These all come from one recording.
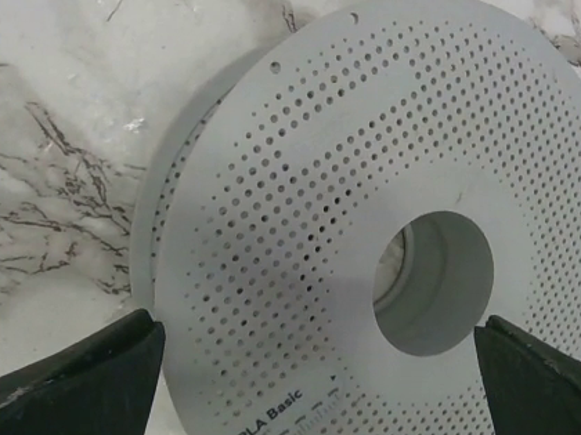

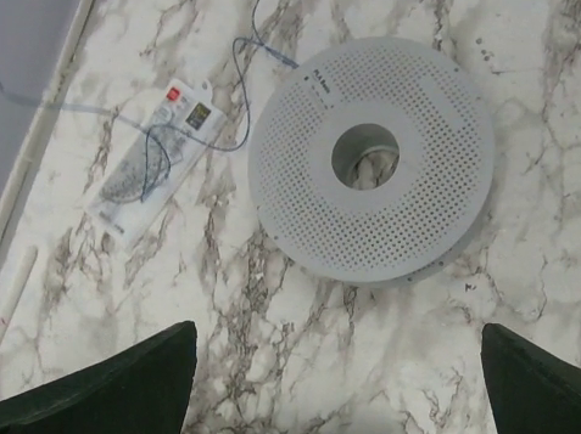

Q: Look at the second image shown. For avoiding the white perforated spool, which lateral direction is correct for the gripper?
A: left
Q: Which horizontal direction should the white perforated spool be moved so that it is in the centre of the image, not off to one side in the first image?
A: left
